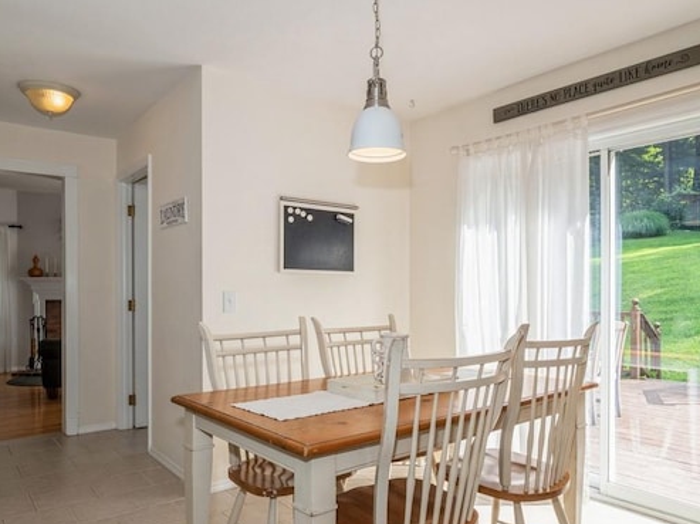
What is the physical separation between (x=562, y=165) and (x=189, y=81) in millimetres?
2249

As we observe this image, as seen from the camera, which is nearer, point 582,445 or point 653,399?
point 582,445

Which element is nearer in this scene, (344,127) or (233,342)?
(233,342)

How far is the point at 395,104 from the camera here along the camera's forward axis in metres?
3.76

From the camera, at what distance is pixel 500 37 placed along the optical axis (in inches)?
108

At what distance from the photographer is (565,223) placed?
295 centimetres

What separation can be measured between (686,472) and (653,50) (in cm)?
215

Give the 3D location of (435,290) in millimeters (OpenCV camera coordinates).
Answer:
(631, 213, 3898)

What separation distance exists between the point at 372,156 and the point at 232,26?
1.05 metres

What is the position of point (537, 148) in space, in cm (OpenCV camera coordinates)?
(110, -66, 314)

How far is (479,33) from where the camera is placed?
2707 millimetres

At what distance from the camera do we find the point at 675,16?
251 cm

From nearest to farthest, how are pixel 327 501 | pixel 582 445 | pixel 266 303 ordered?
pixel 327 501
pixel 582 445
pixel 266 303

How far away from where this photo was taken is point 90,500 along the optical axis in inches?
115

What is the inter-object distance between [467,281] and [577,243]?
792 mm

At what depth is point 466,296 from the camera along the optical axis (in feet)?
11.5

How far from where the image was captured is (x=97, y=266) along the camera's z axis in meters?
4.46

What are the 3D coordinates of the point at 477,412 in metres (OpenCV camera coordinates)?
(0.38, 0.45, 1.56)

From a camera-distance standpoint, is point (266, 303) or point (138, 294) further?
point (138, 294)

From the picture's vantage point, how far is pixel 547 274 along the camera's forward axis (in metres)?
3.04

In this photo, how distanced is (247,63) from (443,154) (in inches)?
59.9

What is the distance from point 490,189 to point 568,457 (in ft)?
6.05

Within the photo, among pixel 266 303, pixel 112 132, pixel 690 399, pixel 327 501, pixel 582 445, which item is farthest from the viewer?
pixel 112 132
